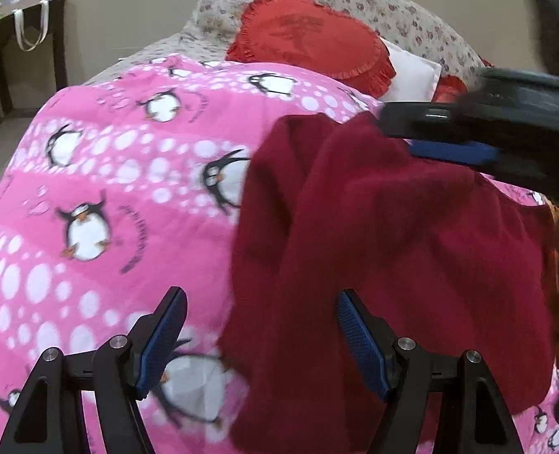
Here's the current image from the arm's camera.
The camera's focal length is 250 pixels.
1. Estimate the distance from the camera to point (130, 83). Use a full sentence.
Point (130, 83) sits 29.0 cm from the camera.
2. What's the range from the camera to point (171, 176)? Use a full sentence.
The distance from the camera to point (171, 176) is 17.7 cm.
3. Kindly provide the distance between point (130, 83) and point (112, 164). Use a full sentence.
The actual distance between point (130, 83) and point (112, 164) is close to 22.6 cm.
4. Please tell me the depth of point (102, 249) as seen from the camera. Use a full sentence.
The distance from the camera to point (102, 249) comes out to 13.2 cm.
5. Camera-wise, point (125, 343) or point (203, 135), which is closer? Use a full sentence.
Of point (125, 343) and point (203, 135), the one in front from the camera's view is point (125, 343).
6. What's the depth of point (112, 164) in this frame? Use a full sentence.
From the lens, point (112, 164) is about 16.7 cm away.
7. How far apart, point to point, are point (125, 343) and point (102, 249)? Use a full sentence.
The segment joining point (125, 343) and point (102, 249) has a length of 9.3 cm.
